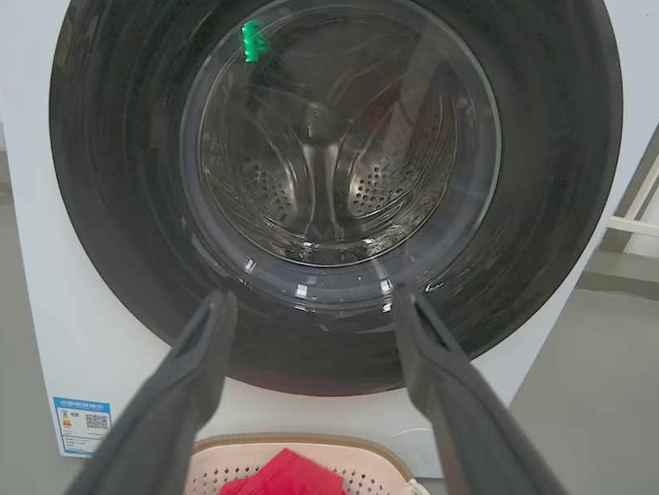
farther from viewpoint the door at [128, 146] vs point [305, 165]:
point [305, 165]
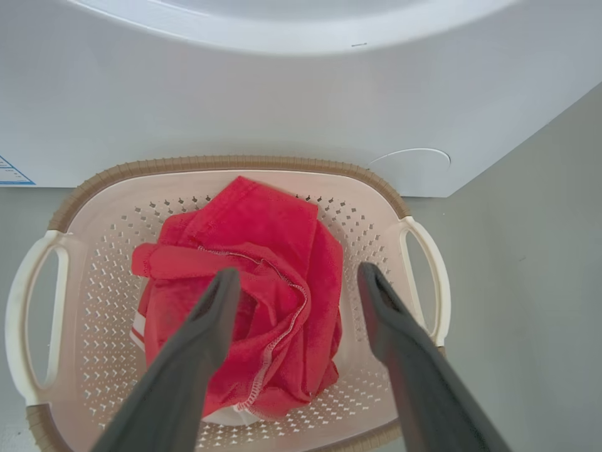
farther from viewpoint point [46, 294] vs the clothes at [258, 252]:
point [46, 294]
